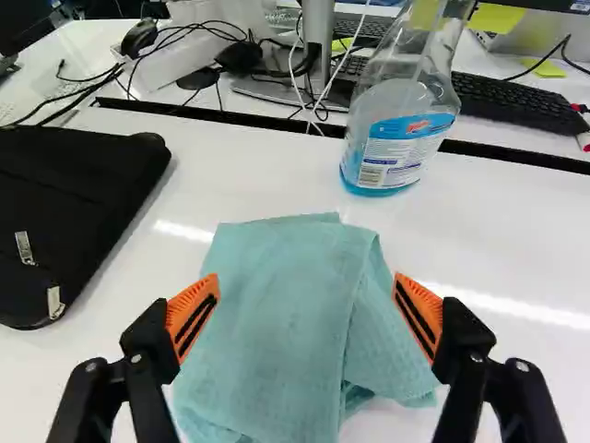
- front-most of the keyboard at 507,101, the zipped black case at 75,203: the zipped black case
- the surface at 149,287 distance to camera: 9.8 inches
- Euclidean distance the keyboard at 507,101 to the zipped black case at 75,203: 25.6 inches
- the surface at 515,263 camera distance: 10.1 inches
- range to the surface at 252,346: 7.7 inches
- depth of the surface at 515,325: 8.8 inches
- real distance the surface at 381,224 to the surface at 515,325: 6.8 inches
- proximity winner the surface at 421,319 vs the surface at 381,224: the surface at 421,319
